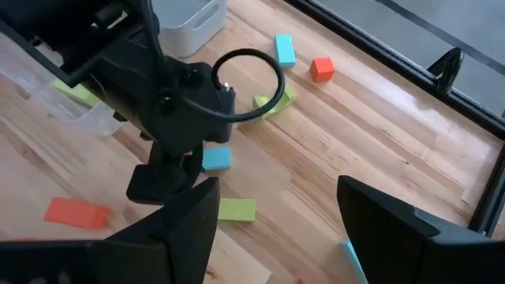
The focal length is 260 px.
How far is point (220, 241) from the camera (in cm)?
36.0
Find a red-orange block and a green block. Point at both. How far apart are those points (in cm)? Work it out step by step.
Red-orange block: at (321, 66), depth: about 43.3 cm
Green block: at (237, 209), depth: about 36.2 cm
Gap across the image: about 26.1 cm
Depth gap = 43.3 - 36.2 = 7.1 cm
Distance = sqrt(gap across the image^2 + depth gap^2) = sqrt(26.1^2 + 7.1^2) = 27.0 cm
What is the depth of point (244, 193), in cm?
38.4
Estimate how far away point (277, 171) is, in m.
0.40
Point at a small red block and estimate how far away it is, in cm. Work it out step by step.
Position in the image: (74, 213)
Opposite edges: (74, 226), (78, 201)
Apparent size = sqrt((78 - 74)^2 + (226 - 201)^2) = 25 px
Physical size: about 3.1 cm
Distance from the camera = focal length * physical size / apparent size = 260 * 3.1 / 25 = 32.2 cm
